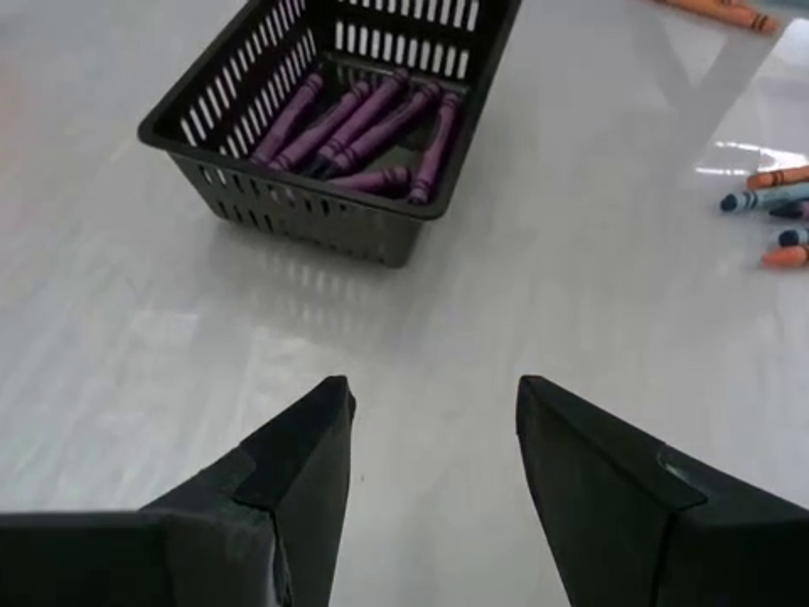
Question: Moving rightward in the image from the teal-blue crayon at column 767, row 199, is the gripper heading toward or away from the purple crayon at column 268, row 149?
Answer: away from

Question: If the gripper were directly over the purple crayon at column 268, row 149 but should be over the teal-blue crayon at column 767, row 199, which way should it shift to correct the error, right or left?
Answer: right

